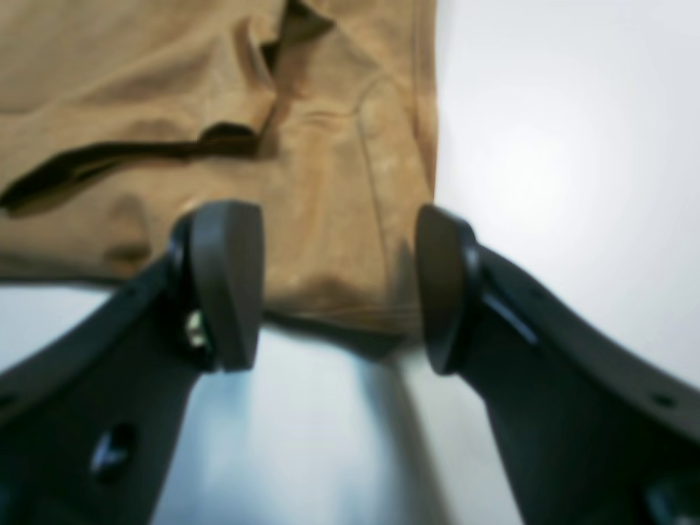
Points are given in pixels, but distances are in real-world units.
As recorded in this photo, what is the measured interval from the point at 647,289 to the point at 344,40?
0.14m

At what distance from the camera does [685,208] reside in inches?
5.47

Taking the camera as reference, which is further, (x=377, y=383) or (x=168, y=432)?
(x=377, y=383)

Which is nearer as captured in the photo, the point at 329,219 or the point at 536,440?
the point at 536,440

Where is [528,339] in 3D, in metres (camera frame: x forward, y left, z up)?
(0.070, -0.031, -0.013)

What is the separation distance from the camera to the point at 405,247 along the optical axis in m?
0.13

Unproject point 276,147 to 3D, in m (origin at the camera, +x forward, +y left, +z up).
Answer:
(0.151, 0.028, 0.044)

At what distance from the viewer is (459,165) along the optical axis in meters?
0.15

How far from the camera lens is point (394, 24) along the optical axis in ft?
0.55

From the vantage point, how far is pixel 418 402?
14.1 centimetres

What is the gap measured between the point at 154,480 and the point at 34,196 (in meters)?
0.15

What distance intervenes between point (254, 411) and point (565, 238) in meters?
0.13

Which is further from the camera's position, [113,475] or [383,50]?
[383,50]

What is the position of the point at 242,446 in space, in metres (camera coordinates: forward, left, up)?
(0.148, 0.040, -0.069)

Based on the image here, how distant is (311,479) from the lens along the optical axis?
142 millimetres

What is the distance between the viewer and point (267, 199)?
0.490 feet

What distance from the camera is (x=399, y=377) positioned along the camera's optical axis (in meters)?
0.14

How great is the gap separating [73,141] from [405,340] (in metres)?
0.15

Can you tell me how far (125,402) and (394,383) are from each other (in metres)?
0.10

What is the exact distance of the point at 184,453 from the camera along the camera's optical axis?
0.493ft

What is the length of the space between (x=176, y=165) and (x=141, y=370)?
11.2 centimetres
